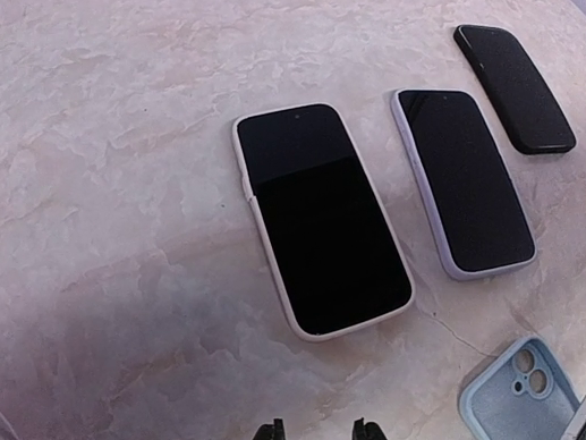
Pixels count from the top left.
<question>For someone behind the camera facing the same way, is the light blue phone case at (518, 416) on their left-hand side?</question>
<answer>no</answer>
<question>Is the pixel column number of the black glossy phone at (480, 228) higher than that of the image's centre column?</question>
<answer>yes</answer>
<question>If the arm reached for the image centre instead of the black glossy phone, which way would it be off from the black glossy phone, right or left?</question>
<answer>left</answer>
